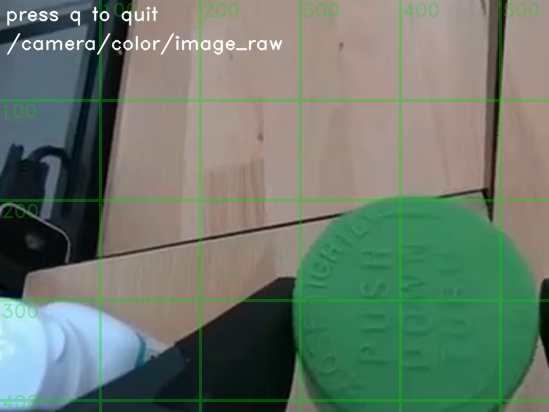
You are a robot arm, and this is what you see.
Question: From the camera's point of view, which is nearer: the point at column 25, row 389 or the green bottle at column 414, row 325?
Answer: green bottle at column 414, row 325

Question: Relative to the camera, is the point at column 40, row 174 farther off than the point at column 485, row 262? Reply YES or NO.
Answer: YES

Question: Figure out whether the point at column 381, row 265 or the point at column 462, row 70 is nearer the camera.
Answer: point at column 381, row 265

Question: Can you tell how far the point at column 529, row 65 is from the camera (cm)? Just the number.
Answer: 27.5

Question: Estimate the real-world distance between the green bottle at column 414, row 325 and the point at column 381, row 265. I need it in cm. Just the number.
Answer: 1.2

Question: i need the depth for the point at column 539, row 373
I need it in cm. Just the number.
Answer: 16.2

